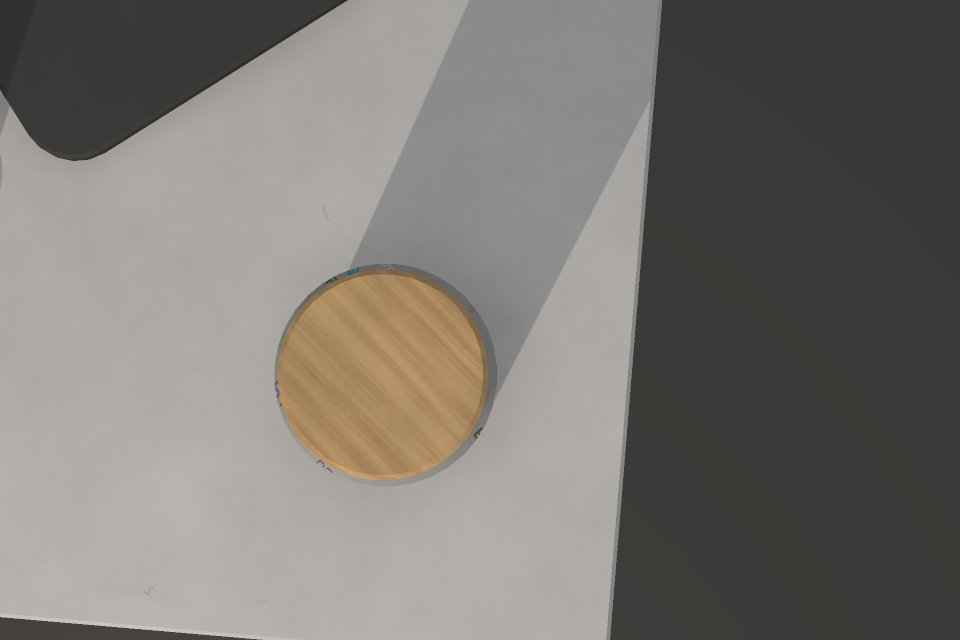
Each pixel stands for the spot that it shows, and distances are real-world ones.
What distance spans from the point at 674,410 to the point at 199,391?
0.767 metres

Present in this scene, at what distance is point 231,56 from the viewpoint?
78.9cm

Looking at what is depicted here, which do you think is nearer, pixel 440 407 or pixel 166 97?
pixel 440 407

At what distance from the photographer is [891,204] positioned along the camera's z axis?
1.500m

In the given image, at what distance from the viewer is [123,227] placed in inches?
31.33

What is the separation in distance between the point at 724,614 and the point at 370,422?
91.3 centimetres

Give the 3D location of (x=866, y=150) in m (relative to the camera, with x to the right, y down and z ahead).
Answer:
(0.349, -0.153, 1.502)

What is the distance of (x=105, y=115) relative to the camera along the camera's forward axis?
0.788 metres

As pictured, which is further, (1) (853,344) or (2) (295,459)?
(1) (853,344)

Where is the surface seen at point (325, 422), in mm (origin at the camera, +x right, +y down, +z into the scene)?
(-59, 39, 639)

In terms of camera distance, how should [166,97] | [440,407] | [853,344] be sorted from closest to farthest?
1. [440,407]
2. [166,97]
3. [853,344]

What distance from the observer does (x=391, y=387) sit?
640 mm

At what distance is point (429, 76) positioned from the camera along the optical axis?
2.620 ft

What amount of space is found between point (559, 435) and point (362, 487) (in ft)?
0.318

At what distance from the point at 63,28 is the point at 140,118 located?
5.7cm

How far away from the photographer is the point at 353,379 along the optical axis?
2.099 feet

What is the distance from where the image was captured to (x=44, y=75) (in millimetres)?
789

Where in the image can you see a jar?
(385,375)
